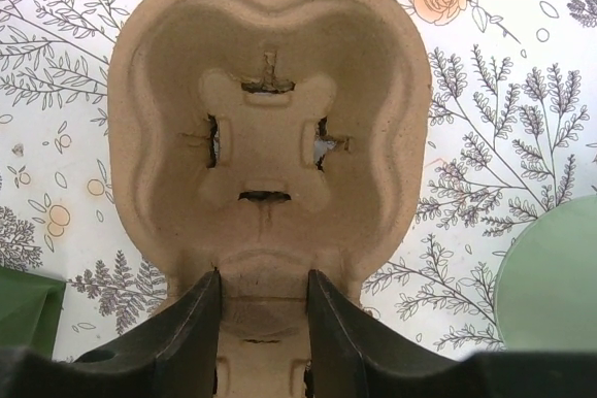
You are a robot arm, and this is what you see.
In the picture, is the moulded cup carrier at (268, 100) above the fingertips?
Yes
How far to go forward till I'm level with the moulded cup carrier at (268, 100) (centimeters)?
6.2 centimetres
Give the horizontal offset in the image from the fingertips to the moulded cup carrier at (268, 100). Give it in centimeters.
Right: 0.1 centimetres
